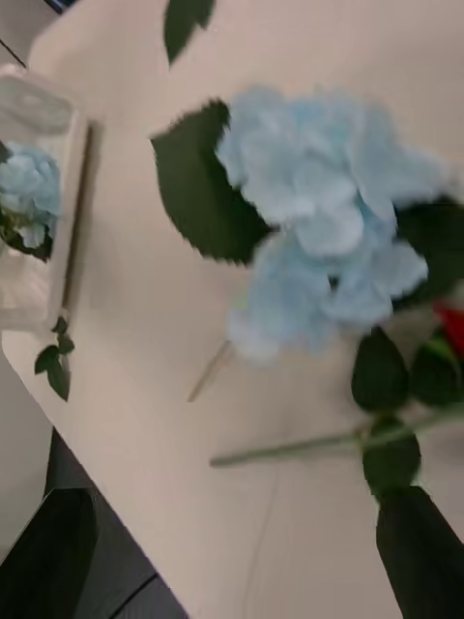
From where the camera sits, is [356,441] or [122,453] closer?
[356,441]

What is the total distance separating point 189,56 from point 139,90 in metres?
0.106

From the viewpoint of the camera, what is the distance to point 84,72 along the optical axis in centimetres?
61.5

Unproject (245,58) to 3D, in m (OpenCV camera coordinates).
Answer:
(0.016, -0.228, 0.341)

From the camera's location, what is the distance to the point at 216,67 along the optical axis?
14.57 inches

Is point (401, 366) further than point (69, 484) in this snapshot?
No

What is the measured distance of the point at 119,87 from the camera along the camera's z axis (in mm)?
521

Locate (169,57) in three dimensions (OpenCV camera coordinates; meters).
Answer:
(-0.065, -0.289, 0.429)

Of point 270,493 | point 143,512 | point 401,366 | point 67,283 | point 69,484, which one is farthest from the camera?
point 69,484

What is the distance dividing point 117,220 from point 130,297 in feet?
0.370

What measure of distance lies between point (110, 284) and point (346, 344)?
0.361m

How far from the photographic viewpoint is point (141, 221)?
18.40 inches

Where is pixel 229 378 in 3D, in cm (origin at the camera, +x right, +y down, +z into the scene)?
(0.2, 6.1, 34.4)

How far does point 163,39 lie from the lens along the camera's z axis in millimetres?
437

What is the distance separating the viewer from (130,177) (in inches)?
19.25

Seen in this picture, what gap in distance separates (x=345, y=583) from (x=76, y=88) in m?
0.759

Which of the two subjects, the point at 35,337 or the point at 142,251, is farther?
the point at 35,337

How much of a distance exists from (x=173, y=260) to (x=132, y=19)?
347mm

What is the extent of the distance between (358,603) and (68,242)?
557 millimetres

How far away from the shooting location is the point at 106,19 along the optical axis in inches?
21.96

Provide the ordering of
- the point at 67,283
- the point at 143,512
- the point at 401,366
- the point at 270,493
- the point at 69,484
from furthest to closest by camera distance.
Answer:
the point at 69,484, the point at 67,283, the point at 143,512, the point at 270,493, the point at 401,366

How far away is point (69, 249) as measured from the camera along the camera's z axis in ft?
1.925

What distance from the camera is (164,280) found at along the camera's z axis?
1.398 ft
